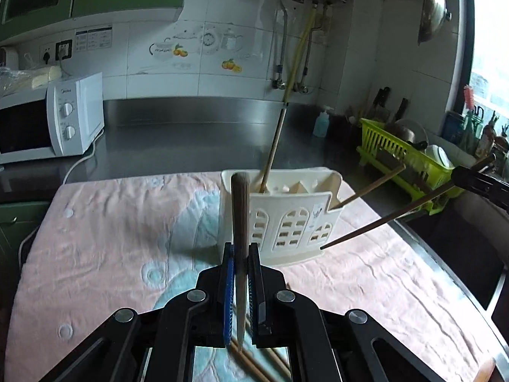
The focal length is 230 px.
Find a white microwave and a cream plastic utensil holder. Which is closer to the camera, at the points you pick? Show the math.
White microwave: pixel (57, 119), depth: about 53.0 cm
Cream plastic utensil holder: pixel (292, 220), depth: about 31.9 cm
Depths: 31.9 < 53.0
Closer to the camera: cream plastic utensil holder
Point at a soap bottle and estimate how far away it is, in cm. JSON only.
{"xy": [321, 125], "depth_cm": 107.6}
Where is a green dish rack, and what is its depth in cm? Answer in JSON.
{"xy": [376, 139], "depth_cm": 76.7}
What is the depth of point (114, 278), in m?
0.30
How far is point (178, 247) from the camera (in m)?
0.38
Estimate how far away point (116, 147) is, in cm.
71.9
